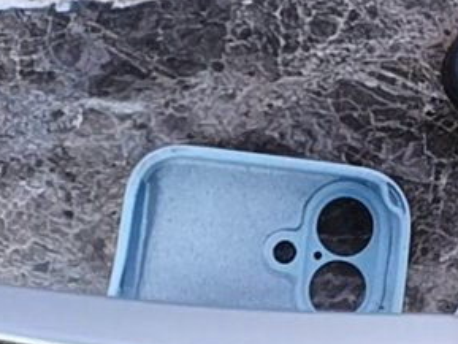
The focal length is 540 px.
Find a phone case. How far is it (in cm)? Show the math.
Pixel: (221, 224)
Opposite edges: (123, 218), (408, 247)
Size in pixels = sqrt((408 - 123)^2 + (247 - 218)^2) = 286 px
True size ≈ 7.8 cm
Depth = focal length * true size / size in pixels = 540 * 7.8 / 286 = 14.7 cm
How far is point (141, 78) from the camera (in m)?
0.15
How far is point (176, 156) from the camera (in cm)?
14.6
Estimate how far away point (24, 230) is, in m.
0.15
